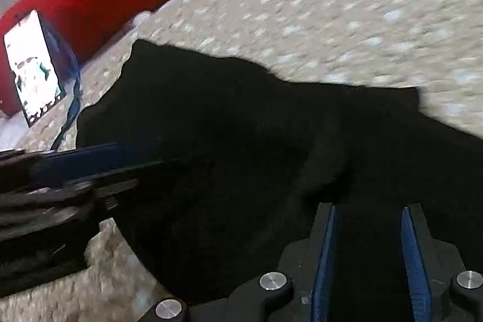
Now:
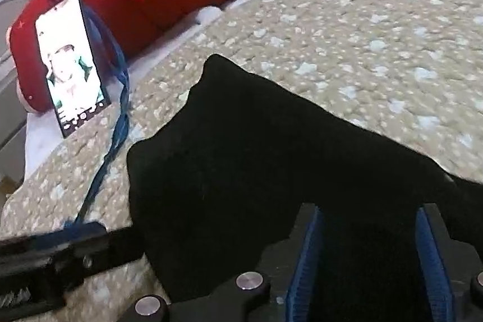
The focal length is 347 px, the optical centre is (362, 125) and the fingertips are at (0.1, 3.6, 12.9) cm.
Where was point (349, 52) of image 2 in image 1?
[240, 25]
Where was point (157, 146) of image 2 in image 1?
[97, 104]
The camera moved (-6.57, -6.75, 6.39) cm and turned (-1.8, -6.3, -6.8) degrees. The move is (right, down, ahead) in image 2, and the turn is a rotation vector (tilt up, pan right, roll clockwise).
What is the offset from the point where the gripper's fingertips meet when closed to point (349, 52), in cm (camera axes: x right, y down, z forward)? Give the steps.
Match in image 1: (240, 25)
Lens distortion: too large to triangulate
Depth by eye ≈ 28.3 cm
Right of the camera ≈ -1.1 cm
Down from the camera ≈ -6.1 cm
From the fingertips = (right, down, depth) - fingertips = (-1.1, -6.1, 28.3) - (0.1, 3.6, 12.9) = (-1.2, -9.7, 15.4) cm
Would closing now pinch that exact spot? no
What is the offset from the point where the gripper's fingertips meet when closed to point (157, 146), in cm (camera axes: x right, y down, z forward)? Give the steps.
Match in image 1: (97, 104)
Lens distortion: too large to triangulate
Depth by eye ≈ 20.5 cm
Right of the camera ≈ -13.9 cm
Down from the camera ≈ 1.4 cm
From the fingertips = (right, down, depth) - fingertips = (-13.9, 1.4, 20.5) - (0.1, 3.6, 12.9) = (-14.0, -2.2, 7.6) cm
Would closing now pinch that exact spot? no
